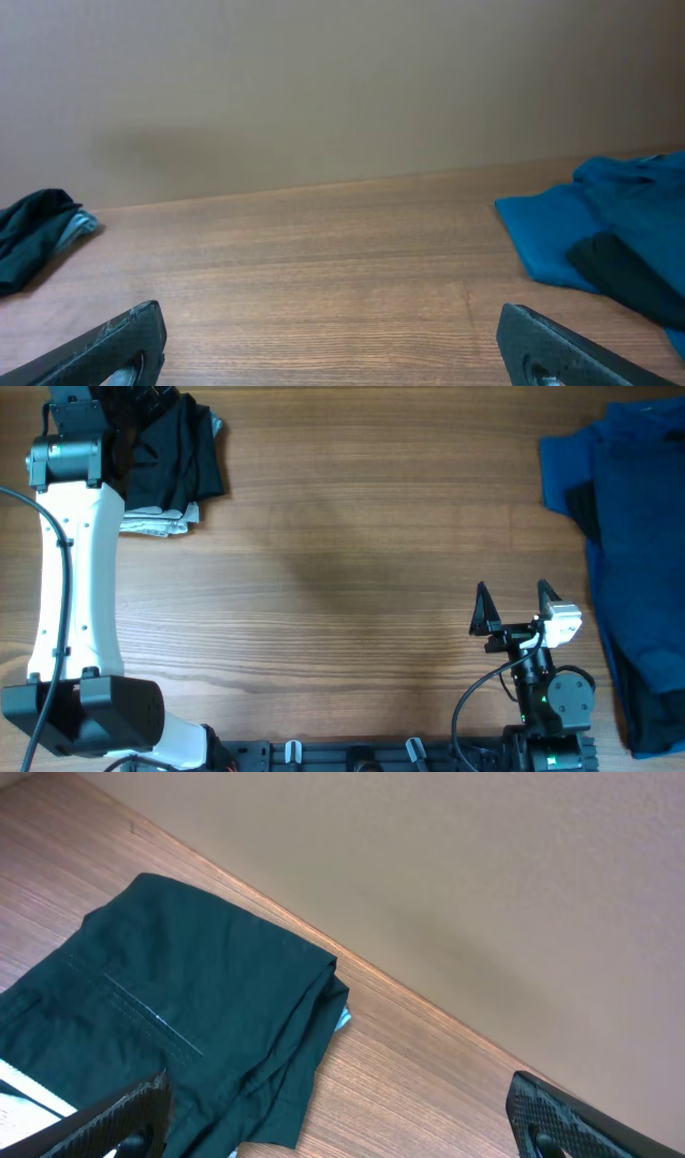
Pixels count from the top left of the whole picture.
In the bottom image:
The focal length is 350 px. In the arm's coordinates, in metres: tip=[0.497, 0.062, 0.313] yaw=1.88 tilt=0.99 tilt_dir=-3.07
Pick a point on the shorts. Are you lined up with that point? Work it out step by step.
Shorts: pixel (184, 1009)
Where the gripper would land if it went straight down: (244, 1133)
Error right in the image ≈ -0.076 m
Error up in the image ≈ 0.117 m
Image right, in the arm's axes = (cos(yaw), sin(yaw)) = (cos(1.88), sin(1.88)) = (-0.304, 0.953)
Image up, in the arm's axes = (-sin(yaw), cos(yaw)) = (-0.953, -0.304)
Move = error right × image right + error up × image up = -0.076 × (-0.304, 0.953) + 0.117 × (-0.953, -0.304) = (-0.088, -0.108) m
Target = tip + move = (0.497, 0.062) + (-0.088, -0.108) = (0.409, -0.046) m
Distance to move = √((-0.088)² + (-0.108)²) = 0.139 m
Lined up (within 0.02 m)? 0.139 ≥ 0.02, so no
